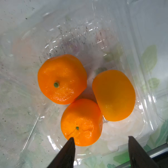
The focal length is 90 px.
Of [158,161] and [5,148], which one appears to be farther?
[5,148]

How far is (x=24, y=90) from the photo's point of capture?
223 millimetres

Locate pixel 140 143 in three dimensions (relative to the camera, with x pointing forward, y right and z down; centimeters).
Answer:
(18.7, 12.3, 12.2)

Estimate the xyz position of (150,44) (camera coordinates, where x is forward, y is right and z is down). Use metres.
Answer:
(0.157, 0.122, -0.068)

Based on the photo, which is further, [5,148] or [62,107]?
[5,148]

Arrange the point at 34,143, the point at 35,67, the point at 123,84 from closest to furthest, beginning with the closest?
the point at 123,84, the point at 35,67, the point at 34,143

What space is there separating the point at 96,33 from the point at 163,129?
0.228m

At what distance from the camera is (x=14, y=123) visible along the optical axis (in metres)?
0.242

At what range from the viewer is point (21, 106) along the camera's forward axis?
0.230 m

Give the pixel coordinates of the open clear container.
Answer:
(80, 36)

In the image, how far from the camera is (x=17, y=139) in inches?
9.72

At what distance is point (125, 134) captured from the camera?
19.1 cm

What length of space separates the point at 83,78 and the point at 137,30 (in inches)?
5.06

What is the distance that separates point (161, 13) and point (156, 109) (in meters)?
0.166

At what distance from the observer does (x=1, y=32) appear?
21.4 centimetres

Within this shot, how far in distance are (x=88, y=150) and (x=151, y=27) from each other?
268 mm

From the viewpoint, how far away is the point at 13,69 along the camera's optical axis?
22.1 cm

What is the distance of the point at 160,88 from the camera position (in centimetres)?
16.4
